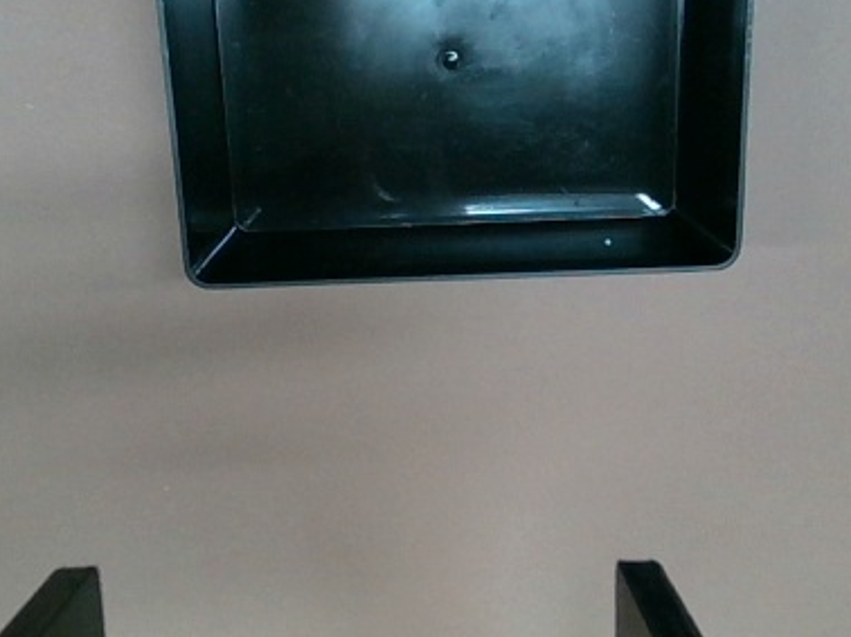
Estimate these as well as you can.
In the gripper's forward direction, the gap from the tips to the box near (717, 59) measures 37 centimeters.
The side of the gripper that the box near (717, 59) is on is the right.
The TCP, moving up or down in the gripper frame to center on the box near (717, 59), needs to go 14 centimeters up.
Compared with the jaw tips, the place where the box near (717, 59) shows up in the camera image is higher.
